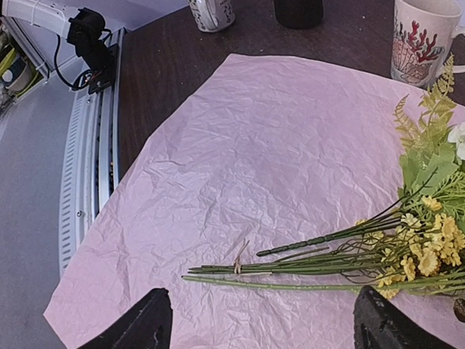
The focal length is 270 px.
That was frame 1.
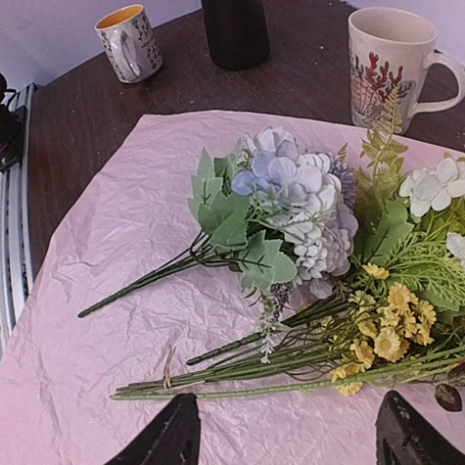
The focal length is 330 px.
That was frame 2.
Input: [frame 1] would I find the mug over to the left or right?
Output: Right.
